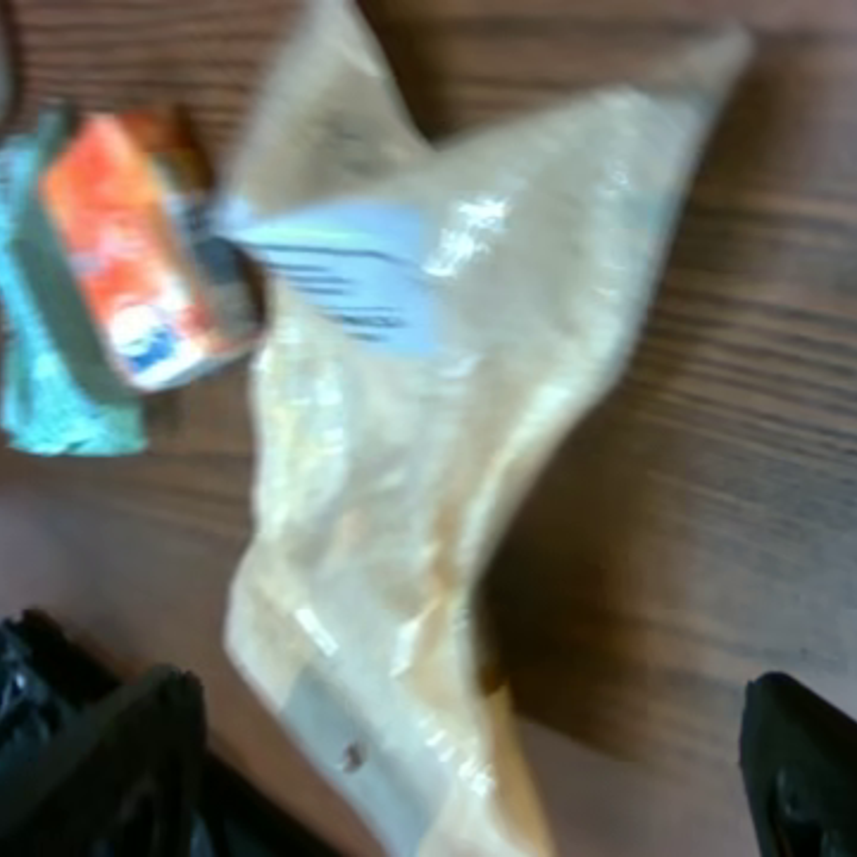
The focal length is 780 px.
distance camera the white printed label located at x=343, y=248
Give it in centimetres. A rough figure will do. 16 centimetres
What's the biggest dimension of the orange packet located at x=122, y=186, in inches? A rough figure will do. 3 inches
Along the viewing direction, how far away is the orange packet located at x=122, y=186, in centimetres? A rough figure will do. 22 centimetres
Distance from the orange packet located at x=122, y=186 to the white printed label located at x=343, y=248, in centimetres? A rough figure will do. 9 centimetres
